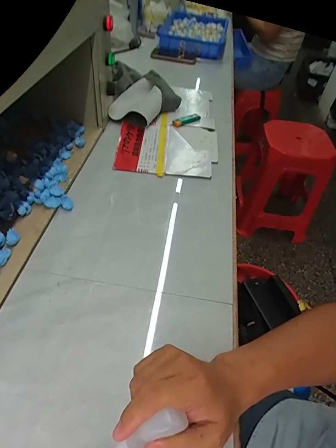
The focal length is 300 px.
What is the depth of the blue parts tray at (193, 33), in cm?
118.5
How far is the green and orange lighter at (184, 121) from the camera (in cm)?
75.6
